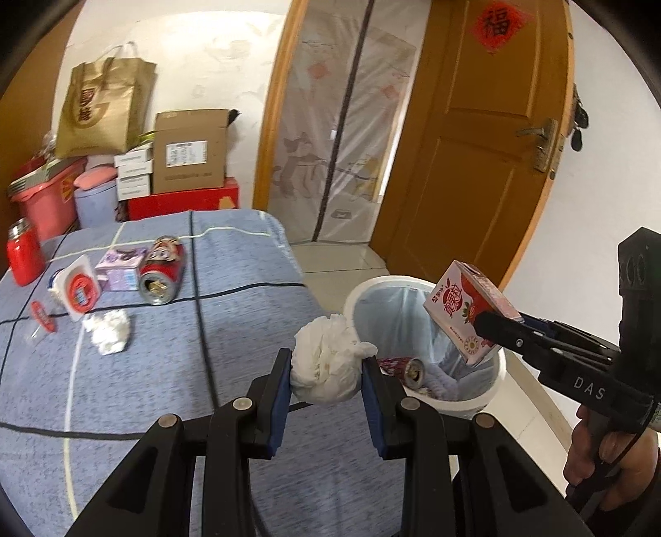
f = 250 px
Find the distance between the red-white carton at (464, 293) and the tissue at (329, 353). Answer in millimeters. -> 123 millimetres.
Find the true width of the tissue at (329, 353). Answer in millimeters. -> 30 millimetres.
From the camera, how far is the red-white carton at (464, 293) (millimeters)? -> 171 millimetres.
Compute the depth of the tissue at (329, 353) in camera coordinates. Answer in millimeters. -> 108 millimetres.
